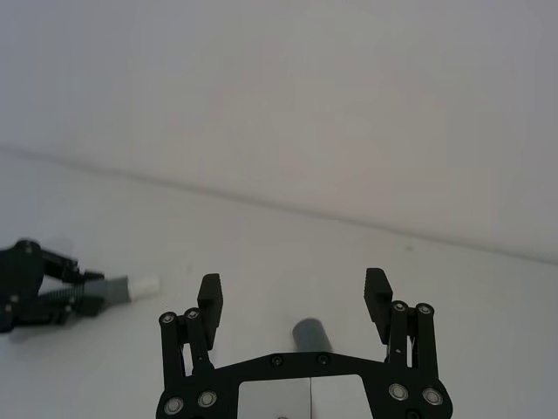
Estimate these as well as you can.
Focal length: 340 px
How far apart are point x=440, y=323 and point x=70, y=346 in real space, point to point? Use millimeters. Number only.
328

How far apart are point x=33, y=298 and point x=289, y=275 in real space, point to point? Use millimeters. Number only.
226

How far apart are point x=336, y=174 and point x=125, y=280 in real space, point to point? Use millimeters. Number only.
287

depth check: point x=33, y=298 beyond point x=125, y=280? (yes/no)
no

In terms of distance to the camera, which is greater: point x=289, y=275 or point x=336, y=174?
point x=336, y=174

Judge whether point x=209, y=250 lies more than 900 mm away from the camera. (yes/no)
no

